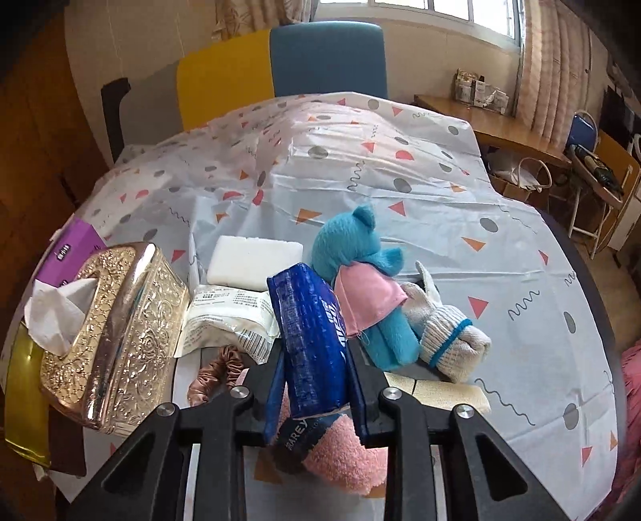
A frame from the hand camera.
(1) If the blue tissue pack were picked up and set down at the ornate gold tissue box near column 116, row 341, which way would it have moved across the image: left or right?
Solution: left
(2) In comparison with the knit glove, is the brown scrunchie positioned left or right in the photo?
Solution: left
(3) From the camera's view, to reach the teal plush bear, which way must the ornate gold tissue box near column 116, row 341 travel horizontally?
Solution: right
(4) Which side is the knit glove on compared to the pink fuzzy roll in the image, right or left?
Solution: right
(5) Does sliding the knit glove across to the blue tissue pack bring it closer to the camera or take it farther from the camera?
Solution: closer
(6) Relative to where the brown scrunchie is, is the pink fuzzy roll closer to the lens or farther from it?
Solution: closer
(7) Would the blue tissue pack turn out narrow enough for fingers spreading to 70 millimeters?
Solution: Yes.
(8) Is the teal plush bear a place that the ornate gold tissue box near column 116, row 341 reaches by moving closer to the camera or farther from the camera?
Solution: farther
